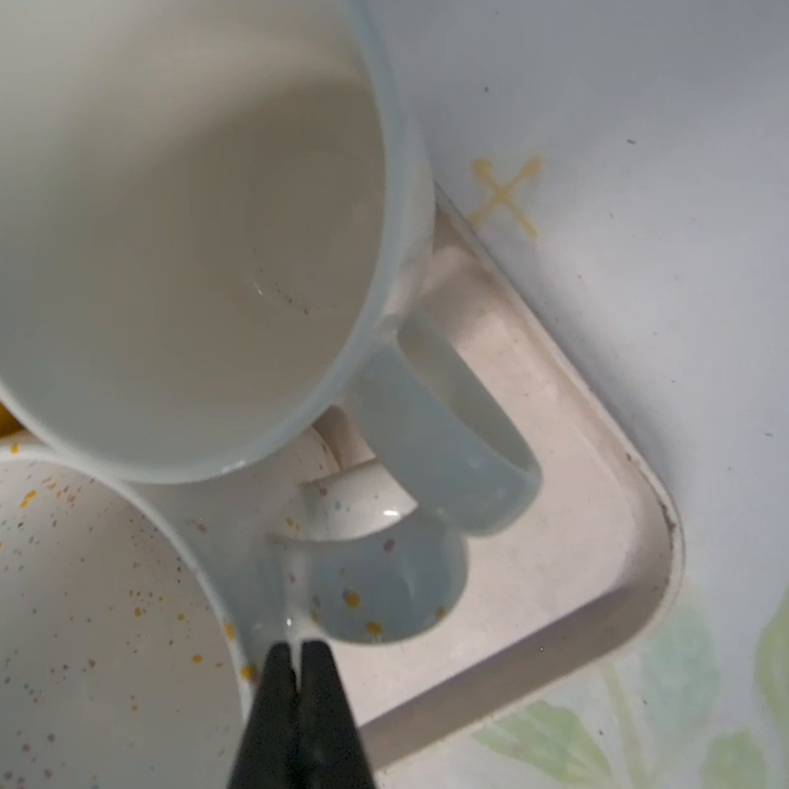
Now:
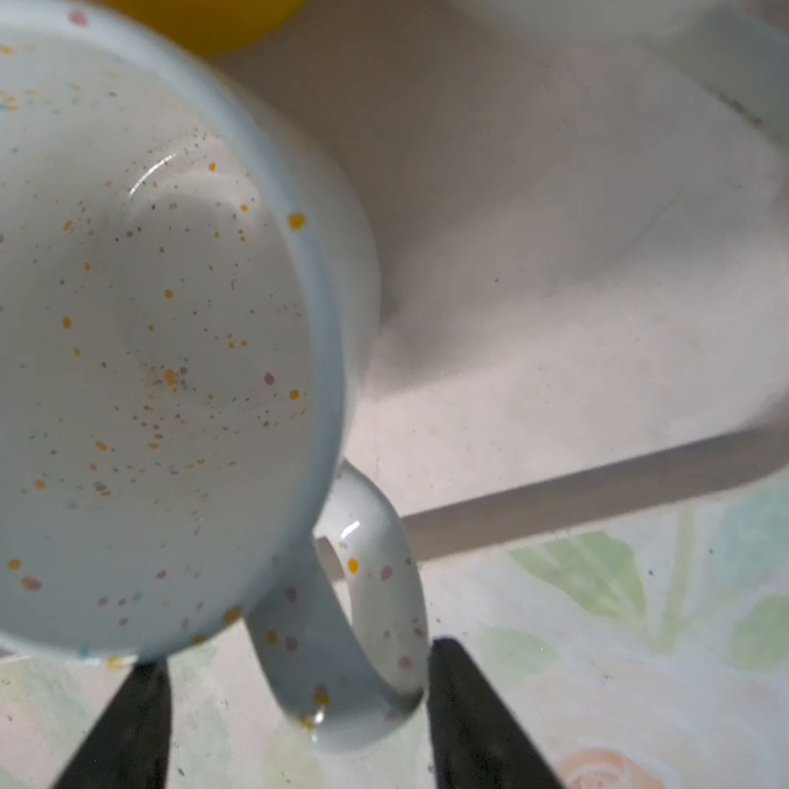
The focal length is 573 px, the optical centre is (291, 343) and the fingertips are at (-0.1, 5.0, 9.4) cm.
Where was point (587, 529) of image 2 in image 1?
[528, 701]
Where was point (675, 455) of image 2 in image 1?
[570, 622]
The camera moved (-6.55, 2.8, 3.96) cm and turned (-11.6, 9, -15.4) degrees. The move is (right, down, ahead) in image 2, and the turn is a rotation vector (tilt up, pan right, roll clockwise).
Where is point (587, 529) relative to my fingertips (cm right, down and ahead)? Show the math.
Same point in image 1: (528, 701)
Lens distortion: small
Corrected for the turn = (528, 701) rotated by (11.6, -9, 15.4) degrees = (337, 578)
Disparity in x = 337 − 587 = -250 px
Pixels from centre = 337 − 291 = 46 px
Depth = (focal length × move right − pixels from centre × move ahead) / disparity = (573 × (-6.55) − 46 × 3.96) / (-250) = (-3753.15 − 182.16) / (-250) = -3935.31 / (-250) = 15.7 cm
Right of the camera ≈ 8.1 cm
Down from the camera ≈ 4.8 cm
From the fingertips = (right, down, depth) − fingertips = (8.1, 4.8, 15.7) − (-0.1, 5.0, 9.4) = (8.2, -0.2, 6.3) cm
Between the fingers? no
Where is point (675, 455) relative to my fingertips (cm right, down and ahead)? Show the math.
Same point in image 1: (570, 622)
Lens distortion: small
Corrected for the turn = (570, 622) rotated by (11.6, -9, 15.4) degrees = (392, 524)
Disparity in x = 392 − 675 = -283 px
Pixels from centre = 392 − 291 = 101 px
Depth = (focal length × move right − pixels from centre × move ahead) / disparity = (573 × (-6.55) − 101 × 3.96) / (-283) = (-3753.15 − 399.96) / (-283) = -4153.11 / (-283) = 14.7 cm
Right of the camera ≈ 9.8 cm
Down from the camera ≈ 2.7 cm
From the fingertips = (right, down, depth) − fingertips = (9.8, 2.7, 14.7) − (-0.1, 5.0, 9.4) = (9.9, -2.3, 5.3) cm
Between the fingers? no
